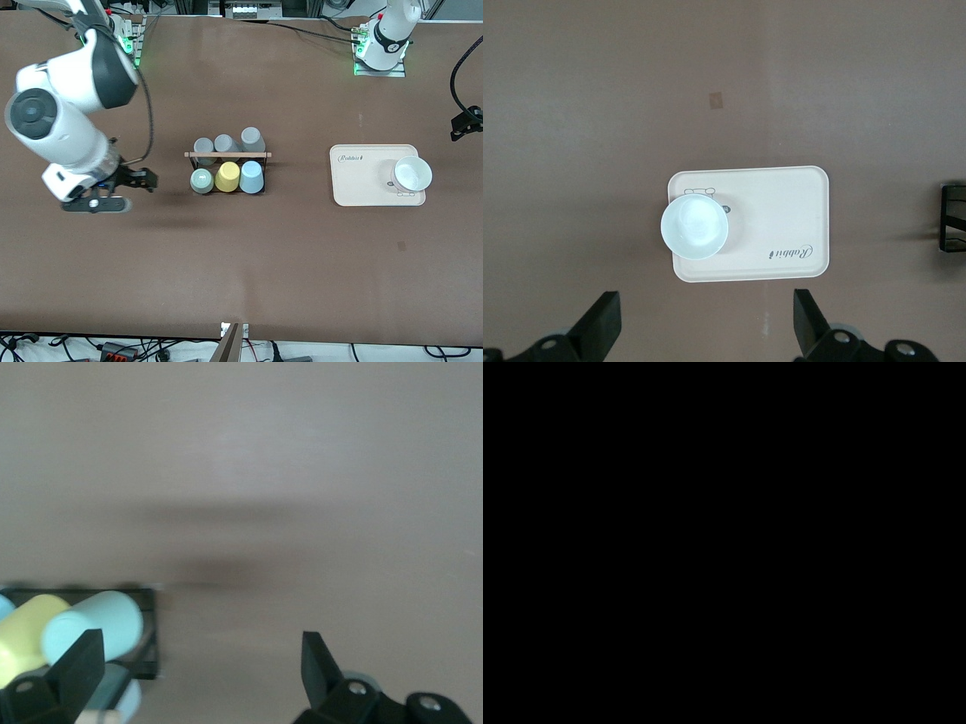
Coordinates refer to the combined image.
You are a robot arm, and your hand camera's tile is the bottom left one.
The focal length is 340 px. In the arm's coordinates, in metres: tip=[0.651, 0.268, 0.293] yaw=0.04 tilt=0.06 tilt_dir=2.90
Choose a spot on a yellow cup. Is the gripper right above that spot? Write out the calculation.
Yellow cup: pixel (14, 647)
Going straight down, the gripper lands at: (232, 539)
Gap right in the picture ~ -0.204 m
Gap up in the picture ~ -0.079 m
Picture right, in the arm's axes = (cos(yaw), sin(yaw)) = (cos(0.04), sin(0.04)) = (0.999, 0.040)
Picture up, in the arm's axes = (-sin(yaw), cos(yaw)) = (-0.040, 0.999)
Move = gap right * picture right + gap up * picture up = -0.204 * (0.999, 0.040) + (-0.079) * (-0.040, 0.999) = (-0.201, -0.087) m
New position = tip + move = (0.651, 0.268) + (-0.201, -0.087) = (0.450, 0.181) m
Distance to move = sqrt((-0.201)**2 + (-0.087)**2) = 0.219 m
Lined up (within 0.02 m)? 0.219 >= 0.02, so no
